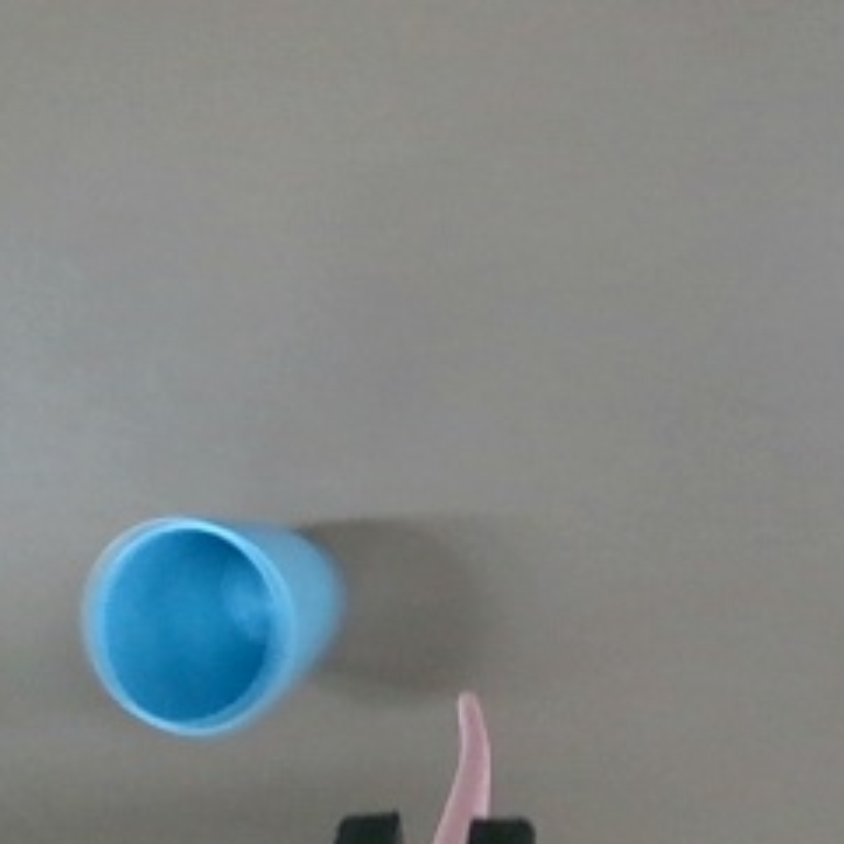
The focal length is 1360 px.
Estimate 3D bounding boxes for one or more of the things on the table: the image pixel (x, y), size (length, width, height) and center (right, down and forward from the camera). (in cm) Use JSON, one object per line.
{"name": "blue plastic cup", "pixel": [190, 625], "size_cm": [8.4, 8.1, 10.1], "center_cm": [-7.3, 7.7, 55.5]}

